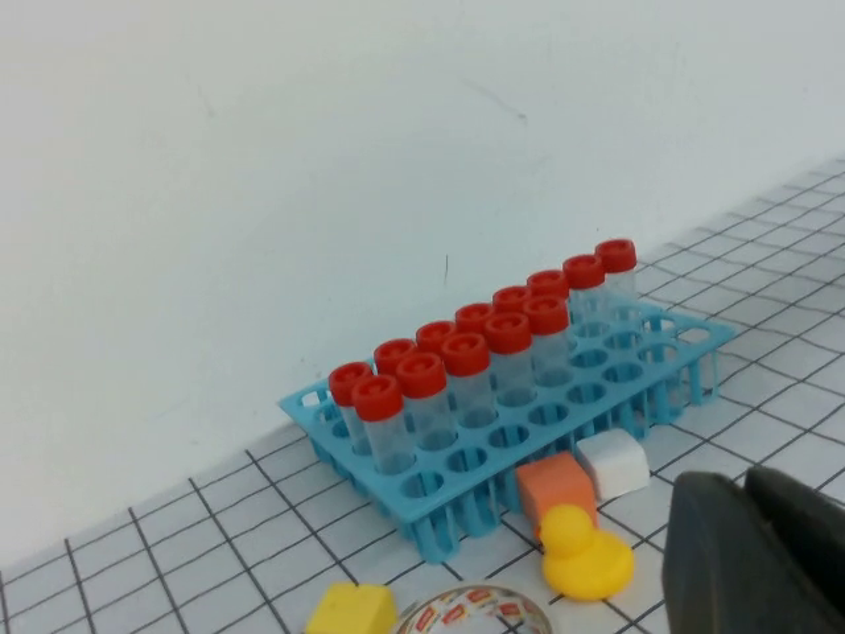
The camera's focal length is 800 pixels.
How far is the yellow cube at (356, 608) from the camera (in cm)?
41.0
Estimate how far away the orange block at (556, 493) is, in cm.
47.3
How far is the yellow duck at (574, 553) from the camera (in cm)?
40.0
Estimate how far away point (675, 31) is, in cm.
78.8
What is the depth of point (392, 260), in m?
0.690
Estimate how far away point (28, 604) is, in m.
0.532
